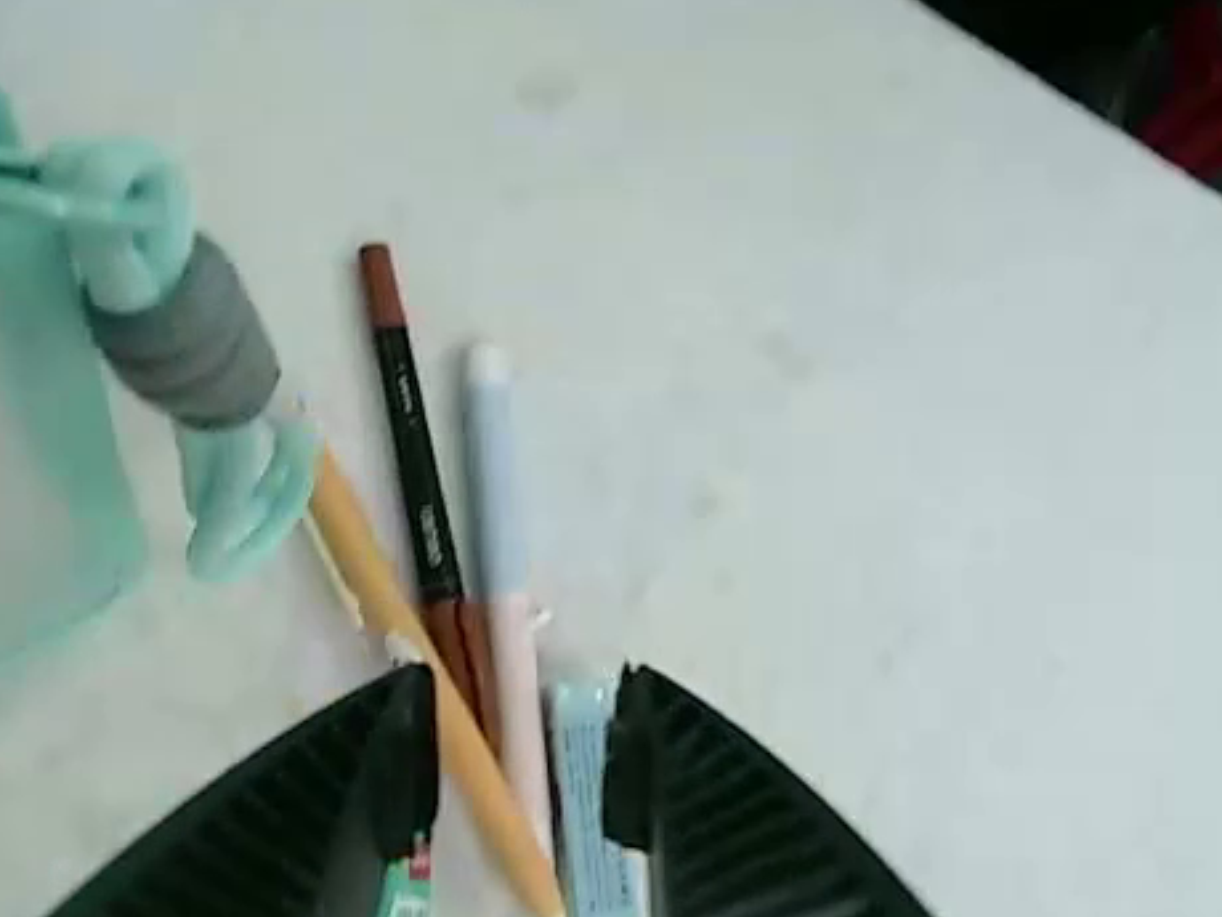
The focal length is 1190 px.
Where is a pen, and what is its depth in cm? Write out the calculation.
Location: (484, 365)
Endpoints: (482, 343), (527, 817)
Span in the image = √((527 - 482)² + (817 - 343)²) = 476 px
Physical span ≈ 13.0 cm
Distance from the camera = focal length × physical span / span in the image = 1190 × 13.0 / 476 = 32.5 cm
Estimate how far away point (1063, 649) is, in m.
0.355
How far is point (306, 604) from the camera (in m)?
0.310
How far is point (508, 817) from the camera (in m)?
0.297
